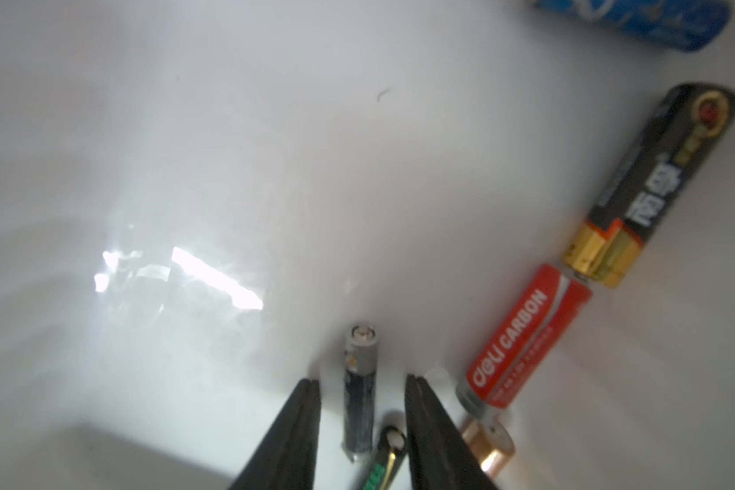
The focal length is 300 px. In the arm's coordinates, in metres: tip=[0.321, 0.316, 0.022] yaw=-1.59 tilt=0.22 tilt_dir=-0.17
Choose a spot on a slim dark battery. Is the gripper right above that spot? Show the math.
Slim dark battery: pixel (359, 396)
Where the gripper would land: (365, 393)
Gap right in the picture ~ -0.002 m
Gap up in the picture ~ 0.004 m
Picture right, in the arm's axes = (cos(yaw), sin(yaw)) = (cos(-1.59), sin(-1.59)) = (-0.019, -1.000)
Picture up, in the arm's axes = (-sin(yaw), cos(yaw)) = (1.000, -0.019)
Move = gap right * picture right + gap up * picture up = -0.002 * (-0.019, -1.000) + 0.004 * (1.000, -0.019) = (0.004, 0.002) m
Goal = tip + move = (0.321, 0.316) + (0.004, 0.002) = (0.325, 0.318) m
Distance to move = sqrt(0.004**2 + 0.002**2) = 0.004 m
Lined up (within 0.02 m)? 0.004 < 0.02, so yes
